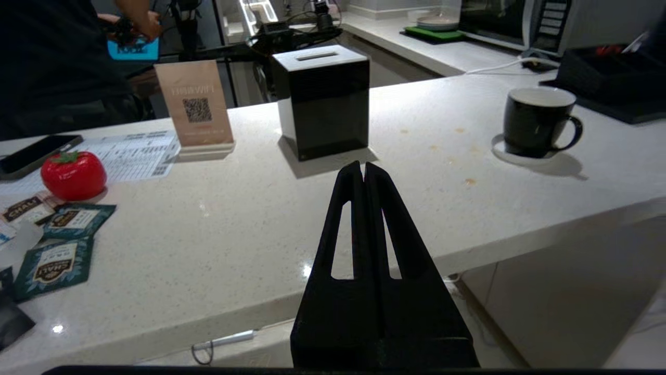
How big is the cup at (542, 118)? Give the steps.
Physical size ~ 11.3 cm
Edges: (542, 87), (542, 157)
Apparent size = 157 - 87 = 70 px
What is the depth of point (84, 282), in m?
0.387
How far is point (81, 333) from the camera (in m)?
0.335
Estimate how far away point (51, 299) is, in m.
0.371
